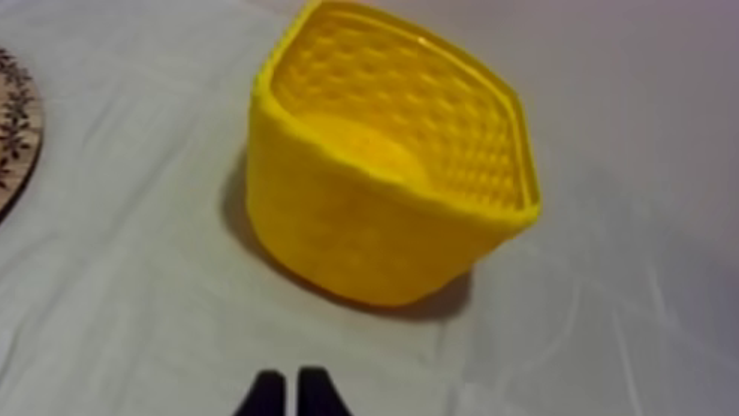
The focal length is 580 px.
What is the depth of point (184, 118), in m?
0.423
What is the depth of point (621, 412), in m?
0.399
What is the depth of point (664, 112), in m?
0.574
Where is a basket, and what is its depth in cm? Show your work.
Position in the image: (394, 190)
Endpoints: (254, 91), (510, 237)
Size in pixels = √((510 − 254)² + (237 − 91)²) = 295 px
True size ≈ 15.8 cm
Depth = focal length × true size / size in pixels = 580 × 15.8 / 295 = 31.1 cm
